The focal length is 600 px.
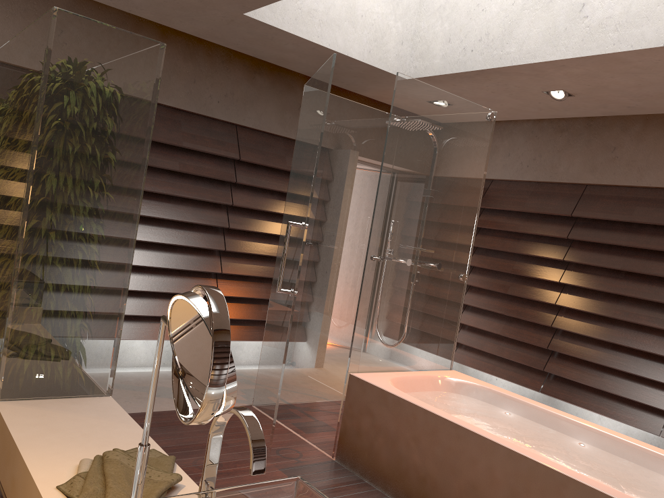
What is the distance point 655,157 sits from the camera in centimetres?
461

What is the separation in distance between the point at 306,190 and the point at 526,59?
1.67 metres

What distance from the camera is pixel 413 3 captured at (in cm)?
452

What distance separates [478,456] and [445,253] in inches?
55.6

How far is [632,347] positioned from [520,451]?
98.6 inches

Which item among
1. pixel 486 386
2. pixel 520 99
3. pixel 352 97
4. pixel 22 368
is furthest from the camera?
pixel 352 97

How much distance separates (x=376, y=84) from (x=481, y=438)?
10.3 feet

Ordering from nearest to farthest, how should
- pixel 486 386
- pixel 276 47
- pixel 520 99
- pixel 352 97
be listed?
pixel 486 386, pixel 276 47, pixel 520 99, pixel 352 97

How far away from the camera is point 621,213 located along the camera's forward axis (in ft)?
15.5

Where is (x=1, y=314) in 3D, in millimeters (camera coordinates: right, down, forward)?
(-1033, 206, 1870)

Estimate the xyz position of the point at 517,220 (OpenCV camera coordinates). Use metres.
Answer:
(1.70, -0.26, 5.48)

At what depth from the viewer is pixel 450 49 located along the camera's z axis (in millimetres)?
4257

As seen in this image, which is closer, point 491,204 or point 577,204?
point 577,204

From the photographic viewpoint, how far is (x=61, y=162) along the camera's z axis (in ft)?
6.02

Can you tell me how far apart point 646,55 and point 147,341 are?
3984 mm

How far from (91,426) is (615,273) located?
4.23 m

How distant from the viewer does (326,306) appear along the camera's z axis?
436 cm

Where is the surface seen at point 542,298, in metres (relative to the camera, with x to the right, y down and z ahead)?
(1.81, 0.43, 5.16)

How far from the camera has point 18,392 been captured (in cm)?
185

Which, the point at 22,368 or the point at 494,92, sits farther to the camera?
the point at 494,92

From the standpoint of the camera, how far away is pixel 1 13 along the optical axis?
381cm

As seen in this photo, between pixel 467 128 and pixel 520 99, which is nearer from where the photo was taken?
pixel 467 128

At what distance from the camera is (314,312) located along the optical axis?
430 cm
